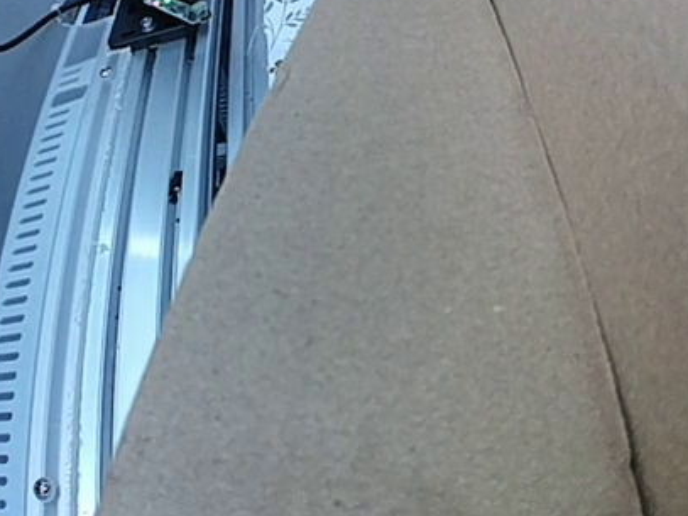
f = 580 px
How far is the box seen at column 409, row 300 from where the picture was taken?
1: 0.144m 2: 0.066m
2
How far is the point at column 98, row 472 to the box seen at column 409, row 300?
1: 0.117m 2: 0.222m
2
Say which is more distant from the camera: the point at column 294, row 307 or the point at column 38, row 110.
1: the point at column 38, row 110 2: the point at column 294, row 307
1
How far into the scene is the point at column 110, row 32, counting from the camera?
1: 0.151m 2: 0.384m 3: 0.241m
2
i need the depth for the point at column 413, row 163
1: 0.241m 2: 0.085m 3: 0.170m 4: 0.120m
2
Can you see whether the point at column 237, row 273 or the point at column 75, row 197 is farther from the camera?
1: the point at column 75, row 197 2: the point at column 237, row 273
1
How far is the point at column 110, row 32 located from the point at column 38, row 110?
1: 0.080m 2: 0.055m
1
